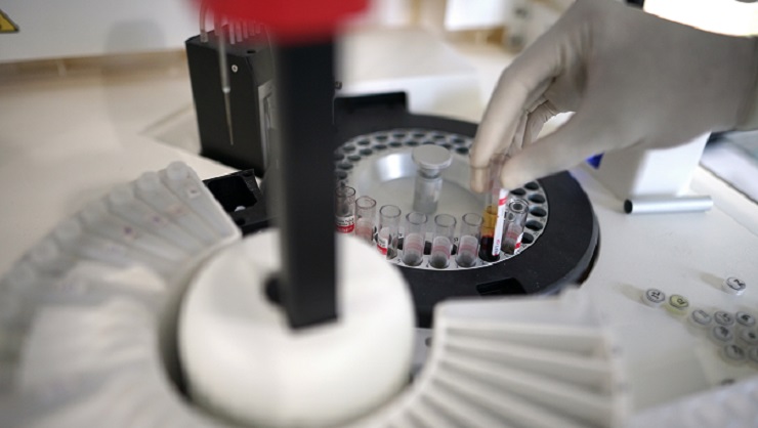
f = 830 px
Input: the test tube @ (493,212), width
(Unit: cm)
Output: 1.2
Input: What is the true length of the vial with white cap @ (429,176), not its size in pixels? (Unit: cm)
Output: 4.6
